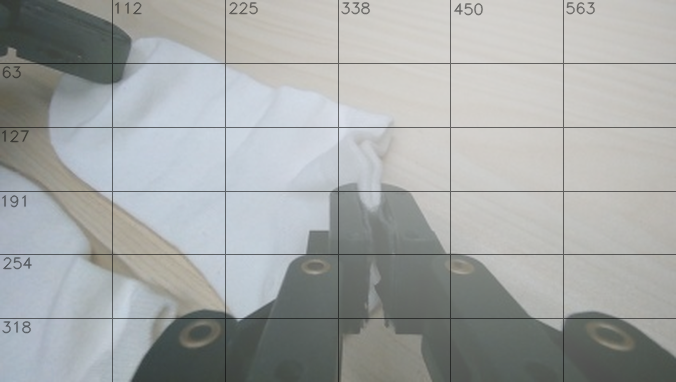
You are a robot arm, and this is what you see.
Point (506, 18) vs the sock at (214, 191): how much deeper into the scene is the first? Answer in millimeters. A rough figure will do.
About 40 mm.

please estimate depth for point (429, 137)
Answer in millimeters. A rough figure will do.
Estimated at 137 mm.

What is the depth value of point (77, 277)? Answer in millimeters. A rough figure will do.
Around 116 mm.

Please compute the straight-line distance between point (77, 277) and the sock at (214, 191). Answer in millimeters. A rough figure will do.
About 53 mm, straight-line.

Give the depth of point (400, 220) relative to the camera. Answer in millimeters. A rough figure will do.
Point (400, 220) sits about 81 mm away.

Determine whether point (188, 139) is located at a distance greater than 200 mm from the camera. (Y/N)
N

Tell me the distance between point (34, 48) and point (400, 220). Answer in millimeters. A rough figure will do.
Just about 174 mm.

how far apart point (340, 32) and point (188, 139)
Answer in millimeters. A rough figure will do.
Around 92 mm, point to point.

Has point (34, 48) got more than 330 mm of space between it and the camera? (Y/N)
N

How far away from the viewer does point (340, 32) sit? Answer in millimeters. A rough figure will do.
Depth: 175 mm.

